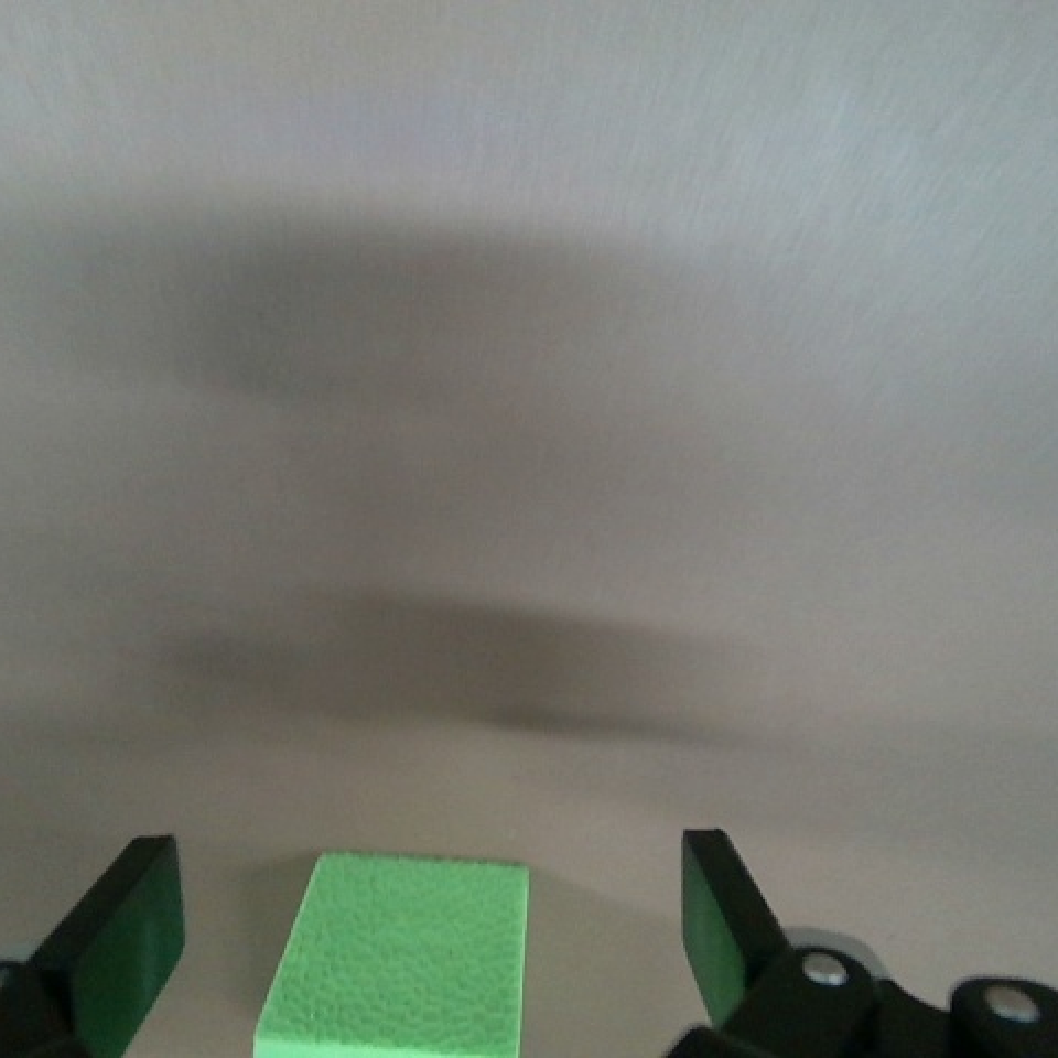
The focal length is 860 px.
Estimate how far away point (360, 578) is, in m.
0.211
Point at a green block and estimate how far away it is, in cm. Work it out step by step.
Position in the image: (404, 957)
Edges: (284, 954), (522, 966)
Apparent span = √((522 − 284)² + (966 − 954)²) = 238 px
Real span ≈ 5.7 cm
Depth = focal length × real span / apparent span = 860 × 5.7 / 238 = 20.6 cm
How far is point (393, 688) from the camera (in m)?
0.221
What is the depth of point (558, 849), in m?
0.233
